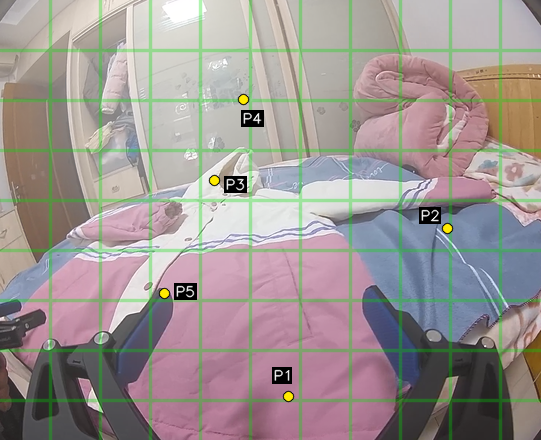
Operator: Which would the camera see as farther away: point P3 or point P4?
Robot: Point P4.
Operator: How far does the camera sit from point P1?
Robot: About 126 millimeters.
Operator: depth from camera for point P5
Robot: About 102 millimeters.
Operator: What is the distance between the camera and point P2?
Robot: About 275 millimeters.
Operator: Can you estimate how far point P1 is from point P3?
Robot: About 606 millimeters.
